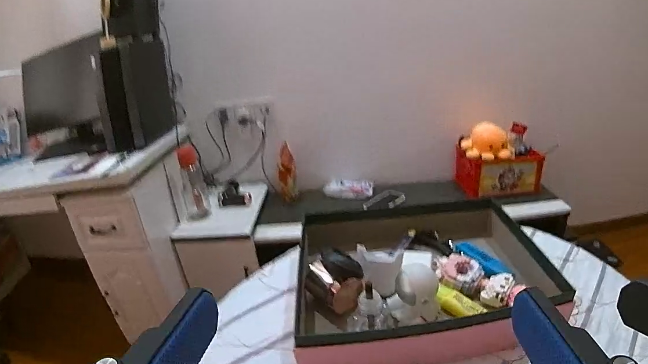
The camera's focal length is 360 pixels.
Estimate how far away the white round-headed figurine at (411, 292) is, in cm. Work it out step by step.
True size ≈ 4.0 cm
Edge pixels: (396, 292), (437, 292)
Size in the image = 437 - 396 = 41 px
Depth = focal length · true size / size in the image = 360 · 4.0 / 41 = 35.1 cm
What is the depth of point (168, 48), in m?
1.21
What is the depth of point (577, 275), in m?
0.41
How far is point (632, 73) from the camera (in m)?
1.41
